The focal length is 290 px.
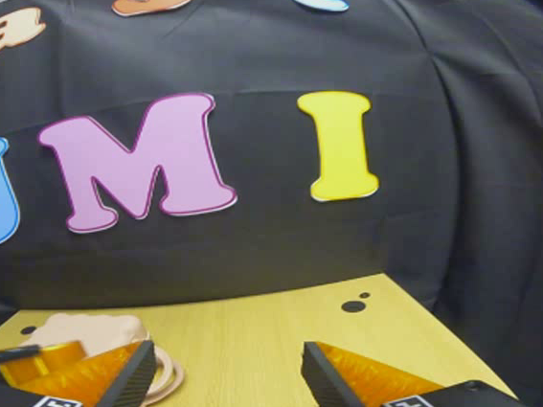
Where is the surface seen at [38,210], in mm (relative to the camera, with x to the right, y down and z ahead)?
(-497, -8, 478)

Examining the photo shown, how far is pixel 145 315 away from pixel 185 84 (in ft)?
1.95

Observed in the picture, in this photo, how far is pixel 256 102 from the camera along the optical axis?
518mm

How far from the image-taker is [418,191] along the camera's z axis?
0.67 meters

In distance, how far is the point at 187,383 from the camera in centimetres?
39.2

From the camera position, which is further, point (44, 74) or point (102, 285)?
point (102, 285)

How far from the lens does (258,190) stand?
0.58 metres

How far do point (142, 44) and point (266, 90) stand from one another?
0.864ft

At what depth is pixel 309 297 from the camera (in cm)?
65.7

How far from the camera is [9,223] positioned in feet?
1.52

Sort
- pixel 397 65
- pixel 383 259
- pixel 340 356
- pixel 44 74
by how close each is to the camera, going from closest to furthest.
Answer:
pixel 340 356, pixel 44 74, pixel 397 65, pixel 383 259

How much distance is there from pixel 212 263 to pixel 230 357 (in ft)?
0.79

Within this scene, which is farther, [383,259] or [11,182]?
[383,259]

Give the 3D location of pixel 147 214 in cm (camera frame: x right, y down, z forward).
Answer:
(-24.7, 2.1, 54.5)

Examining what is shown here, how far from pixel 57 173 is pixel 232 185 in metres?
0.36

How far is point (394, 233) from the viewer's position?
70.0cm

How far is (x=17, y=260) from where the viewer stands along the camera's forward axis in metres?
0.50

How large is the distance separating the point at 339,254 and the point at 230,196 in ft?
1.03

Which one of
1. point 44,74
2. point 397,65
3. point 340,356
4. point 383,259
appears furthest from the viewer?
point 383,259

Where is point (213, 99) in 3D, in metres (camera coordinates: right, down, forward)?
(-0.097, -0.224, 0.496)

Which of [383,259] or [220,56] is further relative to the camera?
[383,259]

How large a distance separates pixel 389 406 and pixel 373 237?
0.66 meters

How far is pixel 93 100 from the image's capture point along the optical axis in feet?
1.43
